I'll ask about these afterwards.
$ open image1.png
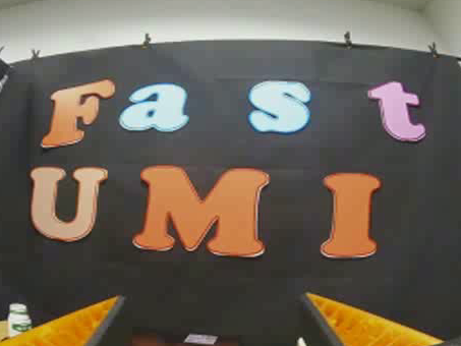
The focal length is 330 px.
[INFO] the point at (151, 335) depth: 21.3 inches
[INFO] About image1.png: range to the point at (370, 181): 36.6 inches
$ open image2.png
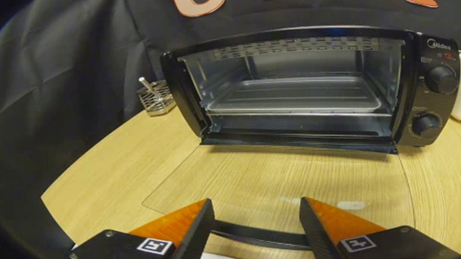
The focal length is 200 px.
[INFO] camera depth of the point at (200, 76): 12.2 inches
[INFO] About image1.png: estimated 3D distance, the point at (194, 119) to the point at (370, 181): 22.9 inches
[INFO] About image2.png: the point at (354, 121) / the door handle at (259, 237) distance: 7.7 inches
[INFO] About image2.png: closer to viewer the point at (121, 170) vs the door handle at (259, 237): the door handle at (259, 237)
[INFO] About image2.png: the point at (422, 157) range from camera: 7.1 inches
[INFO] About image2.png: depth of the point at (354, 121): 8.8 inches
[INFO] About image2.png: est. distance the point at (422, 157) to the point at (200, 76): 14.3 inches
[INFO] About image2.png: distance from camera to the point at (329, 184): 8.3 inches
